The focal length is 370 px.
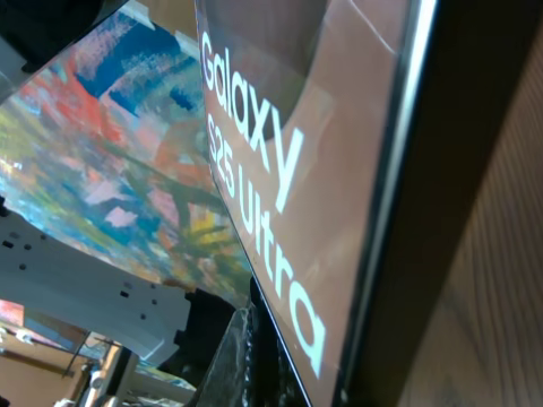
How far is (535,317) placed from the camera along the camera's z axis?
0.250 metres

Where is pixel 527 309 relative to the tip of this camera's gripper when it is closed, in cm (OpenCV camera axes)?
(17.9, 3.8, 16.1)

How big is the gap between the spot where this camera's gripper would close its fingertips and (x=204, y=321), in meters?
0.303

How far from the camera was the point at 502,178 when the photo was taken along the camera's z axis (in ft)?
1.051

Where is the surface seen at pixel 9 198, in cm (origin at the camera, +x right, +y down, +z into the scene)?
(-99.9, -1.9, 134.9)

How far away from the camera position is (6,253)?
304 mm

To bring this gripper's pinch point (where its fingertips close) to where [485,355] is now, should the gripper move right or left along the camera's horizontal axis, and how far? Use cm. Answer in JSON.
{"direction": "right", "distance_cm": 15.7}

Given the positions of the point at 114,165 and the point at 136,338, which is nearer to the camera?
the point at 136,338

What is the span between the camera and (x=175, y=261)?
151.4cm

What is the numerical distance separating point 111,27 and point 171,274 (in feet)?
3.585

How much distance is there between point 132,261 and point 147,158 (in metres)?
0.679

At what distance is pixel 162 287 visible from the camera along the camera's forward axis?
375 mm

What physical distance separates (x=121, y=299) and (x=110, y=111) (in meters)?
0.749

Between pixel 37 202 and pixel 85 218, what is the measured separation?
0.182m

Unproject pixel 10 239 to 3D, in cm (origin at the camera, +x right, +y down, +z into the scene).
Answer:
(-23.2, 3.2, 31.5)

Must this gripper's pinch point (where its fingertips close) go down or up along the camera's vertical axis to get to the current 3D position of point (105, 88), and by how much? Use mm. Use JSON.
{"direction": "up", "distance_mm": 321}

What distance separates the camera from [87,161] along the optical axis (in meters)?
1.119

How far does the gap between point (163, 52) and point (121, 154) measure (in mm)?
391

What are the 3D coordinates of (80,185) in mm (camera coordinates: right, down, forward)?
(-651, -60, 1222)

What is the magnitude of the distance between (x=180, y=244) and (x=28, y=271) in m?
1.113

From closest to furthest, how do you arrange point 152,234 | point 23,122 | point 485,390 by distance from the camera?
point 485,390, point 23,122, point 152,234

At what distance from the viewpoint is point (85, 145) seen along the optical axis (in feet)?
3.498

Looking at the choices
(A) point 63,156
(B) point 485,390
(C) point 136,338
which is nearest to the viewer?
(B) point 485,390

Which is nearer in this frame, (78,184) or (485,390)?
(485,390)

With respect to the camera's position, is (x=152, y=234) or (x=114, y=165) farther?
(x=152, y=234)

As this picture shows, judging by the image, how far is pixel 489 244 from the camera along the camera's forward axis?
11.95 inches

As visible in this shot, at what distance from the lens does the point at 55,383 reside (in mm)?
3490
